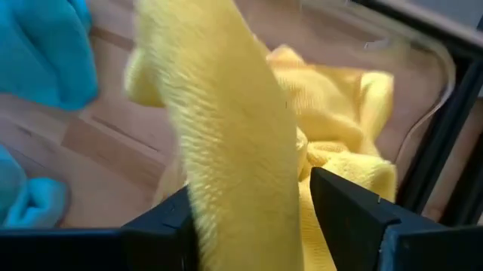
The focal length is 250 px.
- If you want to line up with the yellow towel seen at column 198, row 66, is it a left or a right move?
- left
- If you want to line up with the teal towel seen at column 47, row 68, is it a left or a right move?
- left
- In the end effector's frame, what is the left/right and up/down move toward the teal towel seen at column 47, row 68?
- 22.8 centimeters left; 3.2 centimeters up
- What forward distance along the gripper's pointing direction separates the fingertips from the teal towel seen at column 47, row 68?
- 17.8 centimeters
